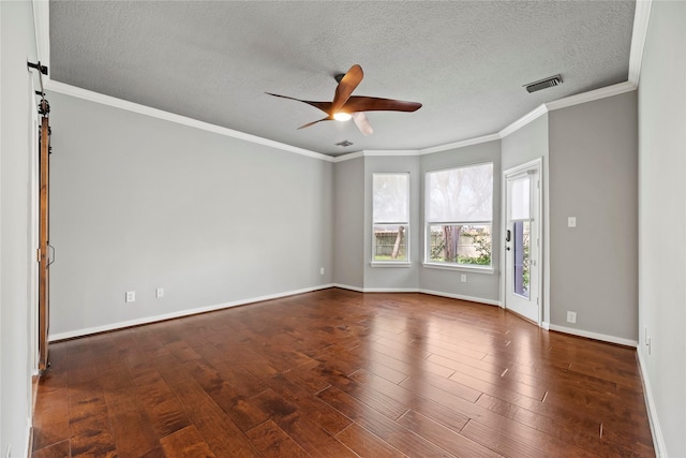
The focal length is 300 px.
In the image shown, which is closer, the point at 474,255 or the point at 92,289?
the point at 92,289

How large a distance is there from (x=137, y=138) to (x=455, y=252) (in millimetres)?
5042

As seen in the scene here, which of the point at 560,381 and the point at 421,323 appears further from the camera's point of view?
the point at 421,323

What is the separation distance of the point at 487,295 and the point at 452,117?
2.84 meters

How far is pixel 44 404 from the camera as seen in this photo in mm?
2008

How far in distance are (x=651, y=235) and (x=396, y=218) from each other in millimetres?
3845

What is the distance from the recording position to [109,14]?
2.15 metres

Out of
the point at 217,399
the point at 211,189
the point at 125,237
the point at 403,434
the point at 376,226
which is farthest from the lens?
the point at 376,226

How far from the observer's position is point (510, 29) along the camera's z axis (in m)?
2.27

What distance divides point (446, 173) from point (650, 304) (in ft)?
11.8

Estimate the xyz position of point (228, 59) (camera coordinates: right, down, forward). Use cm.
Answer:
(-103, -153, 269)

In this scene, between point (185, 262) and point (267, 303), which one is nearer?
point (185, 262)

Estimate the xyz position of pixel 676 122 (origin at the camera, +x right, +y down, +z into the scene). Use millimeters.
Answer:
(1556, -494, 1393)

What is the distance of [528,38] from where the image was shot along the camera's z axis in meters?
2.37

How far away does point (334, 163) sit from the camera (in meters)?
6.30

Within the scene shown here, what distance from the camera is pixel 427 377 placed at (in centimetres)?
243

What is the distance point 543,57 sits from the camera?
2637 mm

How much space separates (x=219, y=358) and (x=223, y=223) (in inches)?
88.3

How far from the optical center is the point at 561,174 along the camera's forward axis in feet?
11.6

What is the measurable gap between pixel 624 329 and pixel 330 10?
409cm

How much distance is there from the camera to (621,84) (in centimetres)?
305

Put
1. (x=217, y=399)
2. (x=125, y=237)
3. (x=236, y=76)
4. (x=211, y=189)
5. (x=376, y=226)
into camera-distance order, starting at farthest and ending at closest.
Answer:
(x=376, y=226), (x=211, y=189), (x=125, y=237), (x=236, y=76), (x=217, y=399)

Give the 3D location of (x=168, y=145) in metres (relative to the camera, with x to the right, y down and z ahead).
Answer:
(-2.28, -1.10, 3.92)
